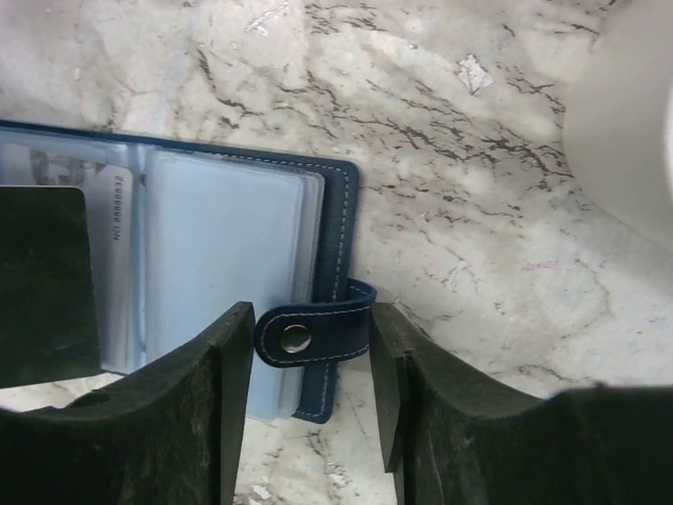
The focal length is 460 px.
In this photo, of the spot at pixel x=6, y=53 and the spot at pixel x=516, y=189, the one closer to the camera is the spot at pixel x=516, y=189.
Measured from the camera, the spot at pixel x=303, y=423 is 18.8 cm away.
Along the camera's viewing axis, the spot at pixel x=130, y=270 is 17.4 cm out.
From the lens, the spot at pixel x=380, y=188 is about 15.6 cm away.
